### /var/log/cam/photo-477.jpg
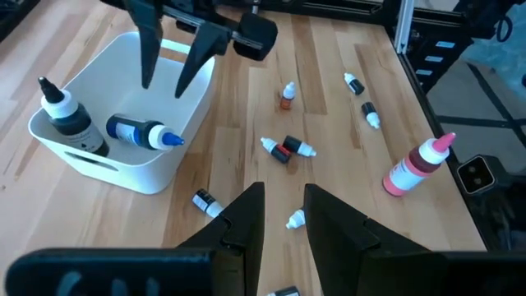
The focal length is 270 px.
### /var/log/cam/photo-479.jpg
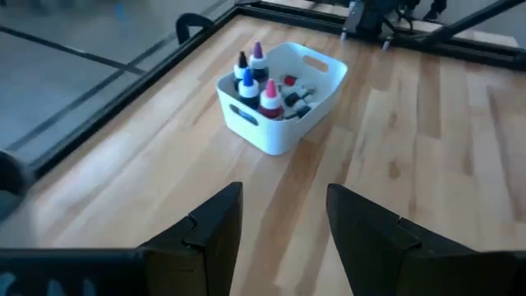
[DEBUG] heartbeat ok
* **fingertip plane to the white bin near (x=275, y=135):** 288 millimetres
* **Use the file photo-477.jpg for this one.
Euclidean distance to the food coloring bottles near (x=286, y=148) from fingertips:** 285 millimetres
